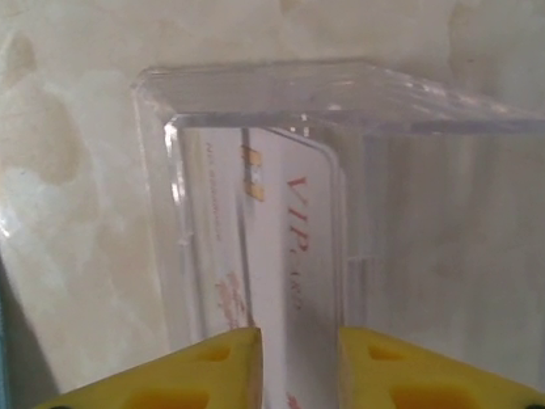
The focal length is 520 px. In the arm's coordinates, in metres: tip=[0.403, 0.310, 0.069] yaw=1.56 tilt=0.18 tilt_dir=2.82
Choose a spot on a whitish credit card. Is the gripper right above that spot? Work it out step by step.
Whitish credit card: at (304, 244)
Spot straight below the gripper: (297, 317)
Gap right in the picture ≈ 0.002 m
Gap up in the picture ≈ 0.016 m
Picture right, in the arm's axes = (cos(yaw), sin(yaw)) = (cos(1.56), sin(1.56)) = (0.011, 1.000)
Picture up, in the arm's axes = (-sin(yaw), cos(yaw)) = (-1.000, 0.011)
Move = gap right · picture right + gap up · picture up = 0.002 · (0.011, 1.000) + 0.016 · (-1.000, 0.011) = (-0.016, 0.002) m
New position = tip + move = (0.403, 0.310) + (-0.016, 0.002) = (0.387, 0.312) m
Length of the move = √((-0.016)² + 0.002²) = 0.016 m
Lined up (within 0.02 m)? 0.016 < 0.02, so yes
